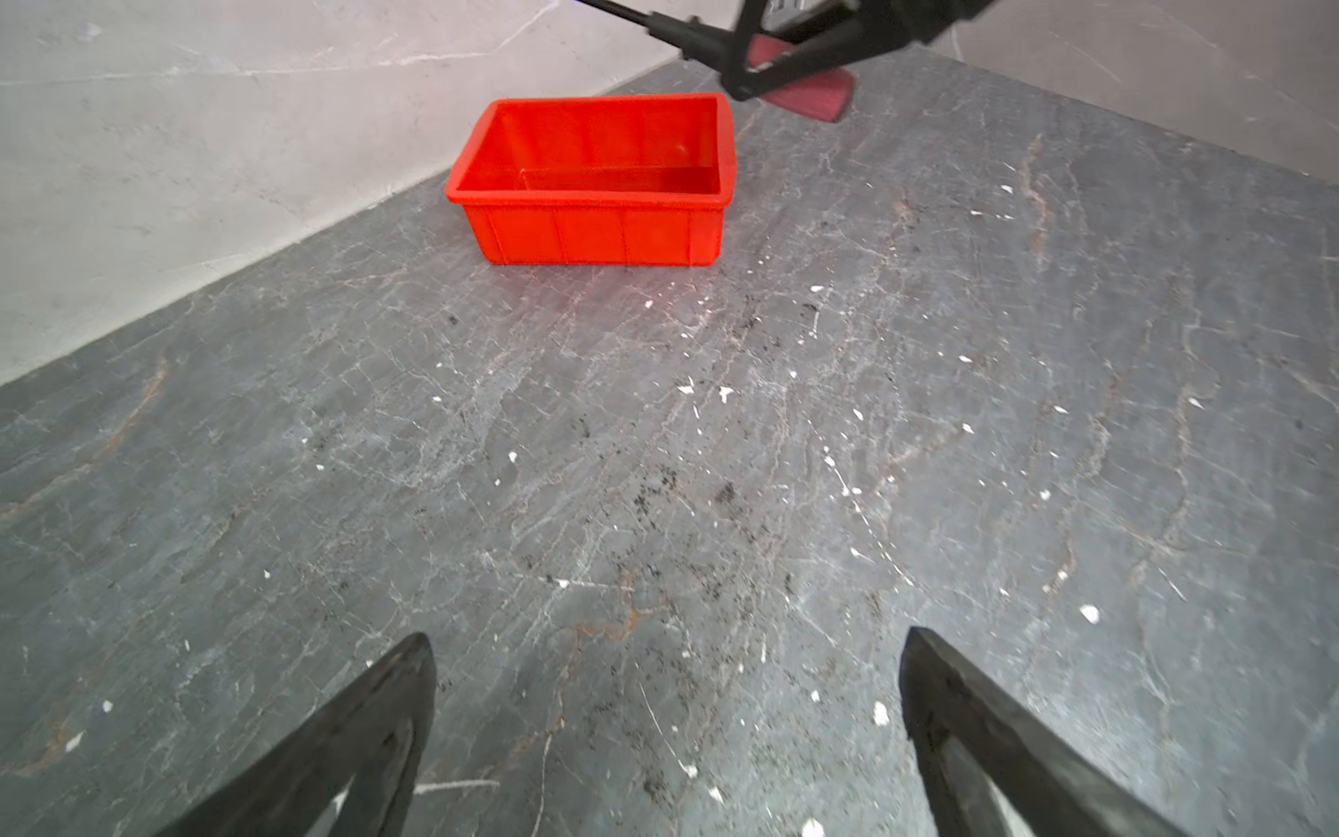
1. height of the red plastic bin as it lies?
Its top is 68 mm up.
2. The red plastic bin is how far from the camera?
The camera is 417 mm from the red plastic bin.
